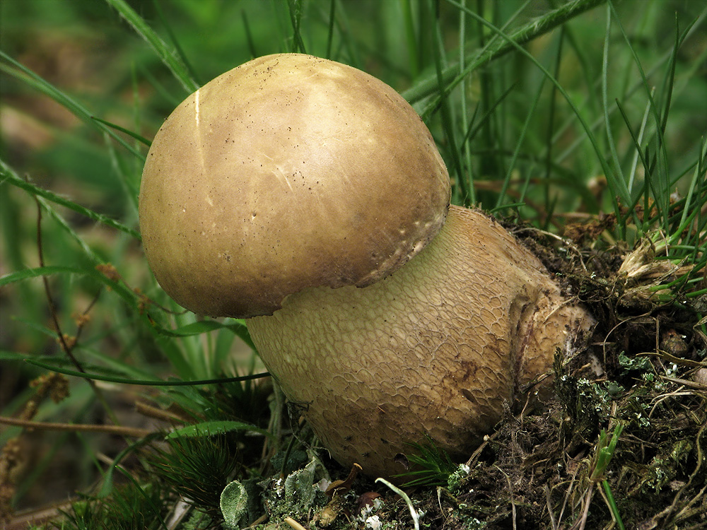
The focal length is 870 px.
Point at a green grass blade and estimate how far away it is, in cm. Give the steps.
Location: (140, 381)
Edge pixels: (23, 360), (267, 377)
Size in the image = √((267 - 23)² + (377 - 360)²) = 245 px
Actual size ≈ 5.8 cm
Distance = focal length × actual size / size in the image = 870 × 5.8 / 245 = 20.6 cm
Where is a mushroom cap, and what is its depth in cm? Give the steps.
Location: (288, 185)
Edge pixels: (141, 230), (434, 143)
Size in the image = √((434 - 141)² + (230 - 143)²) = 306 px
Actual size ≈ 6.4 cm
Distance = focal length × actual size / size in the image = 870 × 6.4 / 306 = 18.2 cm
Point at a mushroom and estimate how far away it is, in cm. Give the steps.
Location: (348, 258)
Edge pixels: (182, 103), (503, 407)
Size in the image = √((503 - 182)² + (407 - 103)²) = 442 px
Actual size ≈ 9.7 cm
Distance = focal length × actual size / size in the image = 870 × 9.7 / 442 = 19.1 cm
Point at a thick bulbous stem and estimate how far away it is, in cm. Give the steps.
Location: (421, 345)
Edge pixels: (290, 398), (559, 291)
Size in the image = √((559 - 290)² + (398 - 291)²) = 289 px
Actual size ≈ 6.7 cm
Distance = focal length × actual size / size in the image = 870 × 6.7 / 289 = 20.2 cm
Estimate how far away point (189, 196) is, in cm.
18.0
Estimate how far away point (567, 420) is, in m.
0.188
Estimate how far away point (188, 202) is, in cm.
18.0
